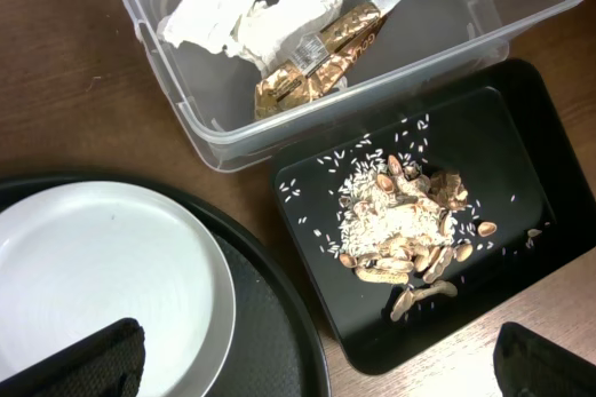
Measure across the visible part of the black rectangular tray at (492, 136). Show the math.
Actual size ~ 26.5 cm
Edge pixels: (308, 269), (572, 152)
Apparent size = sqrt((572 - 308)**2 + (269 - 152)**2) = 289 px
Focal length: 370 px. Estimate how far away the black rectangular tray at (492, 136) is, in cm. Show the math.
Distance from the camera = focal length * actual size / apparent size = 370 * 26.5 / 289 = 33.9 cm
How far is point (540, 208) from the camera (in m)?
0.367
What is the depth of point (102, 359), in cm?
7.8
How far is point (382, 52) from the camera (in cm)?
34.9
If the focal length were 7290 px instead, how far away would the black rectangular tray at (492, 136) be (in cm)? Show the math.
Distance from the camera = focal length * actual size / apparent size = 7290 * 26.5 / 289 = 668.5 cm
